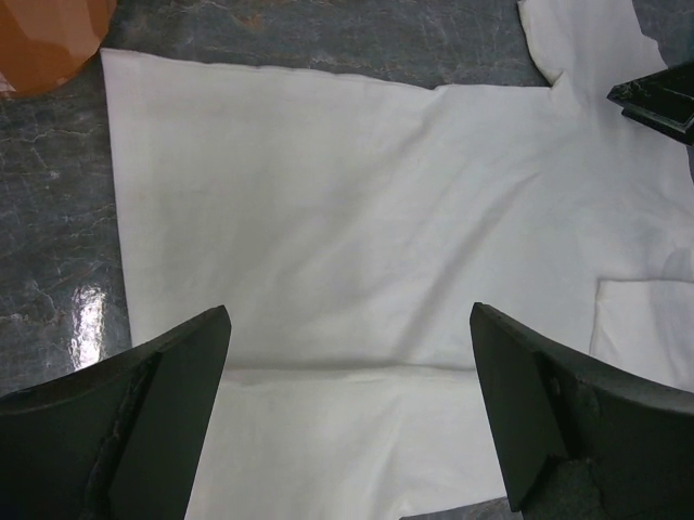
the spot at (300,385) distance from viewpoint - 0.302 m.
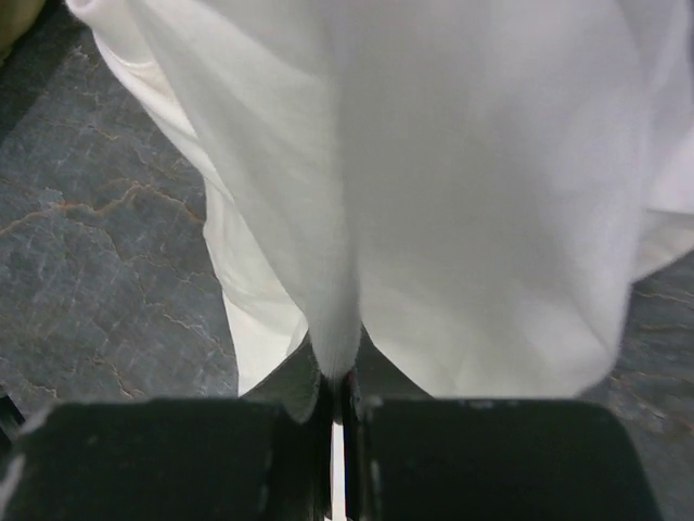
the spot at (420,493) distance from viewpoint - 0.030 m.
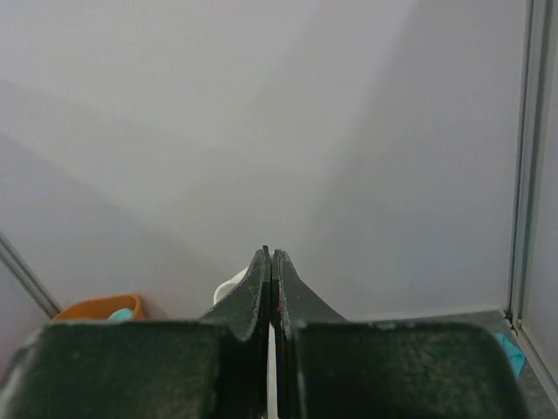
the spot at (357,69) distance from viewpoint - 0.579 m.
